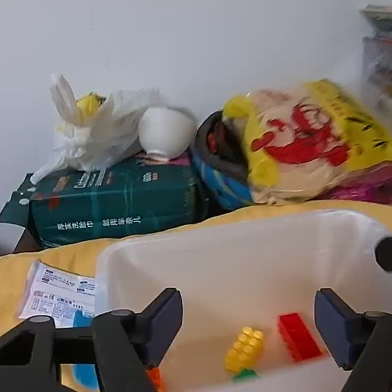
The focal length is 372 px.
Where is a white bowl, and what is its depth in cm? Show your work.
Pixel: (166, 132)
Endpoints: (137, 128), (193, 140)
Apparent size = sqrt((193 - 137)**2 + (140 - 128)**2) = 57 px
Real size ~ 9.4 cm
Depth = focal length * real size / apparent size = 372 * 9.4 / 57 = 61.3 cm
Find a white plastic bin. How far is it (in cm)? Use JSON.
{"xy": [228, 252], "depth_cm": 35.8}
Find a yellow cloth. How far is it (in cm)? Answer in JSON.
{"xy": [0, 282], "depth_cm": 39.9}
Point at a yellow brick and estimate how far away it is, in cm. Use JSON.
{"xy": [244, 349], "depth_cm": 36.4}
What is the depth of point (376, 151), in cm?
50.6
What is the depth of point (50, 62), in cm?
56.5
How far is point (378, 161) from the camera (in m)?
0.511
